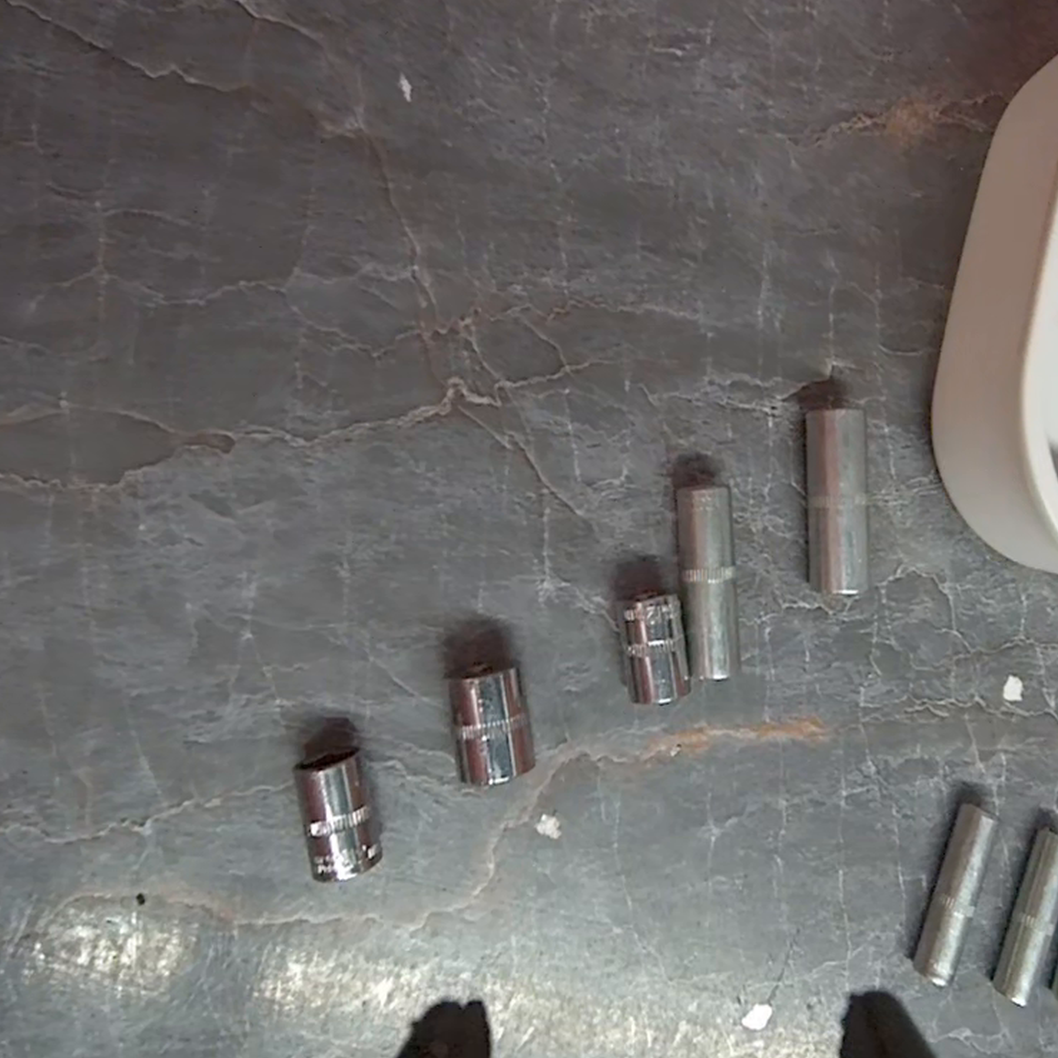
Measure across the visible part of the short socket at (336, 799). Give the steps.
Real size ~ 2.9 cm
Opposite edges: (328, 754), (351, 879)
Size in the image = sqrt((351 - 328)**2 + (879 - 754)**2) = 127 px
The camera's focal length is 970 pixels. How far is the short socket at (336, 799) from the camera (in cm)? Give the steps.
Distance = focal length * real size / size in the image = 970 * 2.9 / 127 = 22.1 cm
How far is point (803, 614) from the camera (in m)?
0.274
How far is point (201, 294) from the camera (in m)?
0.233
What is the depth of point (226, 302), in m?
0.234
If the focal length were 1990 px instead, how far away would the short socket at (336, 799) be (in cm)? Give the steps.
Distance = focal length * real size / size in the image = 1990 * 2.9 / 127 = 45.4 cm
